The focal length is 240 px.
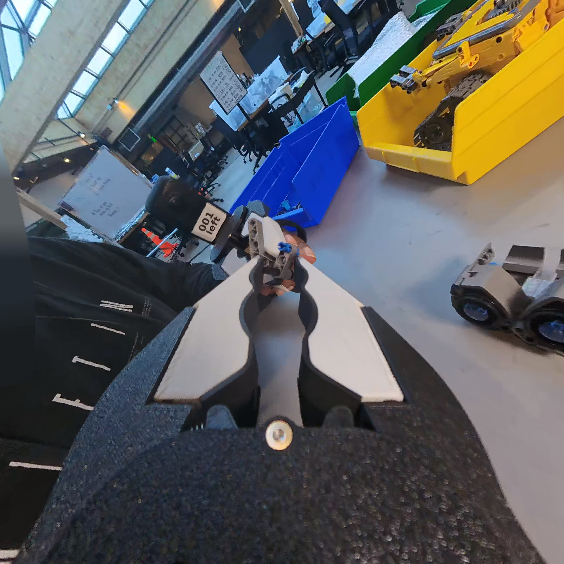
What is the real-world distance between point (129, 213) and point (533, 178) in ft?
10.695

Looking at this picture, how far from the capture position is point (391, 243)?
12.41 inches

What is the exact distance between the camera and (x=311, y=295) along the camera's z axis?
0.102 m

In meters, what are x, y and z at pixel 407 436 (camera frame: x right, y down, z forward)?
(0.029, 0.036, 0.055)

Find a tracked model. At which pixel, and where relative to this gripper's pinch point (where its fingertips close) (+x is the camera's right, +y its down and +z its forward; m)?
[438, 128], offset (0.226, -0.208, 0.190)

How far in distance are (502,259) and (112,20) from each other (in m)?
5.575

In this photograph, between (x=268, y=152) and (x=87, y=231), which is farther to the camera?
(x=268, y=152)

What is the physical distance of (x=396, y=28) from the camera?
0.523m

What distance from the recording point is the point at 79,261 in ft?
1.064

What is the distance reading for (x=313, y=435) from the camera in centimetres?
5.2

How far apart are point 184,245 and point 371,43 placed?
11.995ft

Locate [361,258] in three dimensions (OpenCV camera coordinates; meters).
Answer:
(0.113, -0.033, 0.335)

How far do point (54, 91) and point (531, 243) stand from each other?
580.2cm

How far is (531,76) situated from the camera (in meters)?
0.226

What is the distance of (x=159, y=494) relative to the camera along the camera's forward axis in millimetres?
43

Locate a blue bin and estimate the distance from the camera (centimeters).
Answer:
(317,171), 44.1 centimeters

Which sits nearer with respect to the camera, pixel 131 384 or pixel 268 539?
pixel 268 539

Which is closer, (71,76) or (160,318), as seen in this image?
(160,318)

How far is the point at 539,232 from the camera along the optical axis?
0.213 meters
